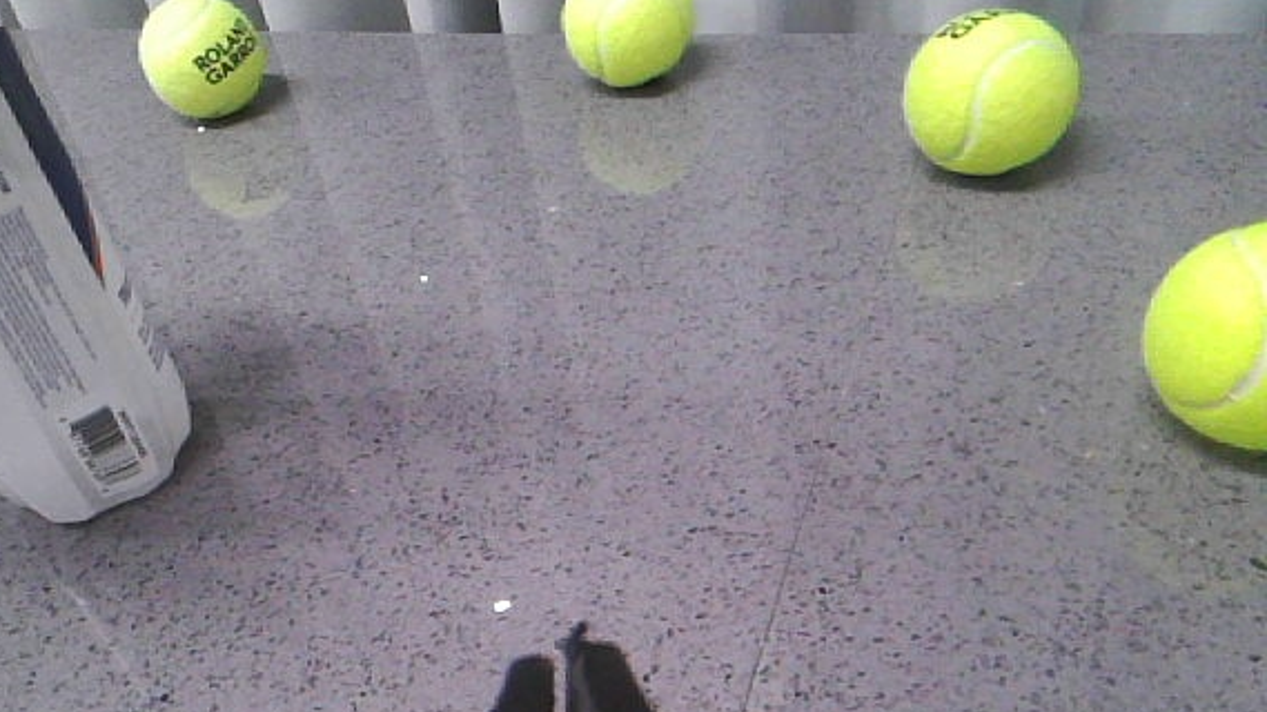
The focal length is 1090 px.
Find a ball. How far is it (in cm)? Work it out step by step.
Position in the image: (1212, 334)
Edges: (1204, 241), (1204, 437)
Apparent size = 437 - 241 = 196 px
Physical size ≈ 5.6 cm
Distance from the camera = focal length · physical size / apparent size = 1090 · 5.6 / 196 = 31.1 cm
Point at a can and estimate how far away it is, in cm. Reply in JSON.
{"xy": [21, 301], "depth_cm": 32.6}
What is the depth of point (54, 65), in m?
0.784
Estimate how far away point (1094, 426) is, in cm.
34.0
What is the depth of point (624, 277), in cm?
44.8
